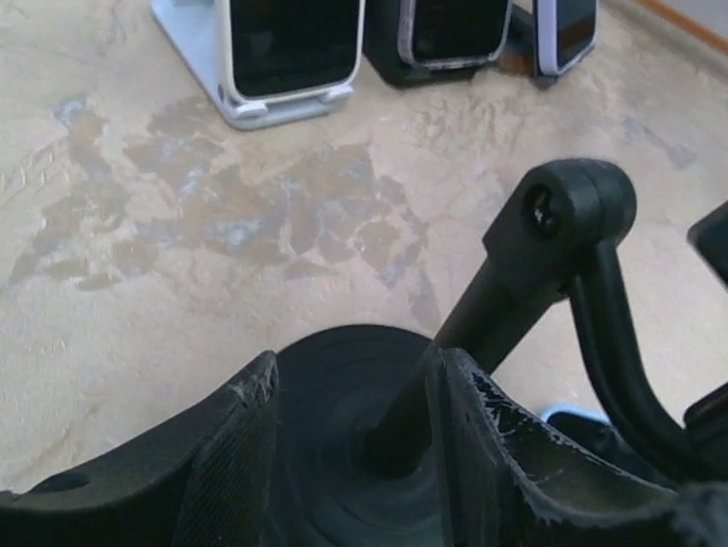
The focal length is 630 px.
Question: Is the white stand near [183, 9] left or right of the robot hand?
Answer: Left

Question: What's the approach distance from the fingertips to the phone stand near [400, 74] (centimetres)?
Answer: 24.3 cm

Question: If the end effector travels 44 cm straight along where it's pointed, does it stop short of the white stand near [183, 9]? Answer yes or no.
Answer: No

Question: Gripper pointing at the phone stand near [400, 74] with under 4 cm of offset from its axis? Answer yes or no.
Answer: No

